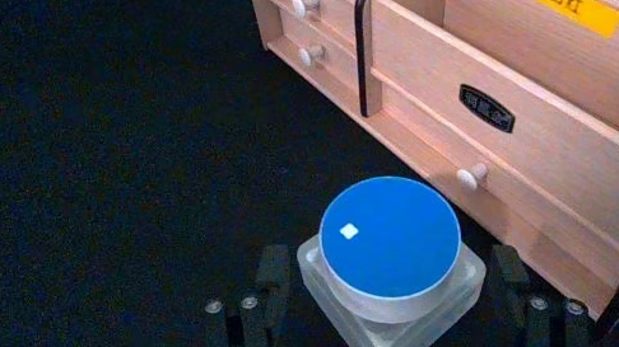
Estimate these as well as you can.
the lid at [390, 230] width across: 5.2 cm
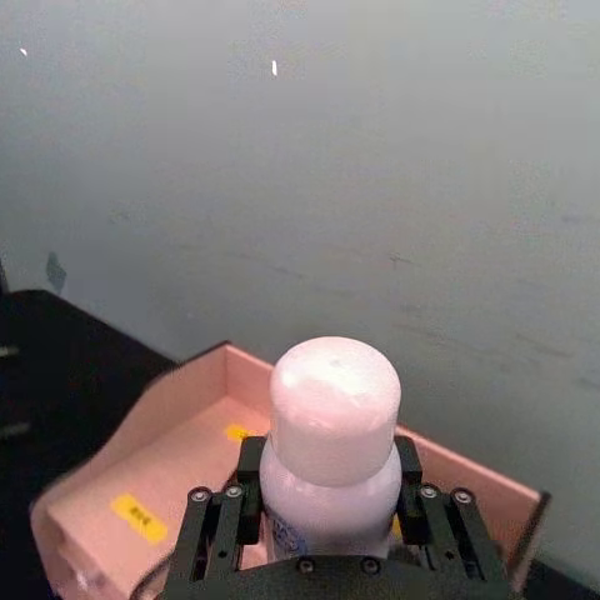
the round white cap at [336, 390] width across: 3.0 cm
